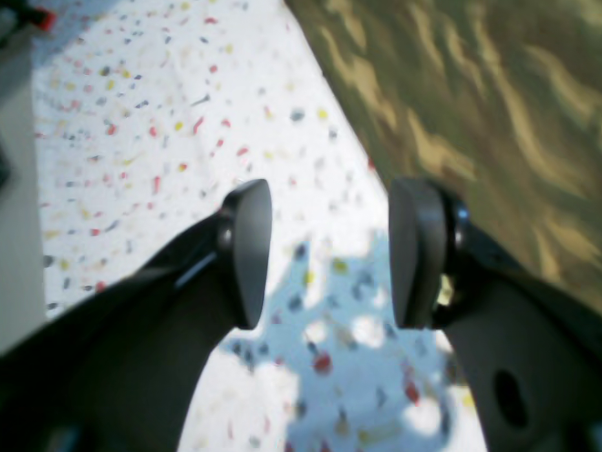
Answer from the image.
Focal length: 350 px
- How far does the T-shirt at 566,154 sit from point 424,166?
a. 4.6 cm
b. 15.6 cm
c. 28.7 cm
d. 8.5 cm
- d.
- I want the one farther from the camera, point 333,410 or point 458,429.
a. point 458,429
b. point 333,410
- b.
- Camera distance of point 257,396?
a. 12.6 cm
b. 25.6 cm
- b.
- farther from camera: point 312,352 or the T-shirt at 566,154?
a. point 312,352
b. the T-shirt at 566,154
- a.
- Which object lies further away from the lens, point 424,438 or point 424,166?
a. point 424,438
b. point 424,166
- b.
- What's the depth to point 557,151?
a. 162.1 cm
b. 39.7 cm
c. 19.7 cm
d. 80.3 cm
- c.
